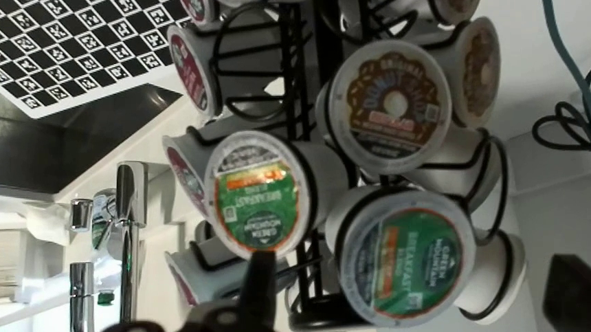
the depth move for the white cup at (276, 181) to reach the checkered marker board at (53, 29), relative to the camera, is farther
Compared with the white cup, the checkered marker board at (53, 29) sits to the left in the photo.
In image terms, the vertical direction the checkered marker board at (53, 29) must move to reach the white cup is down.
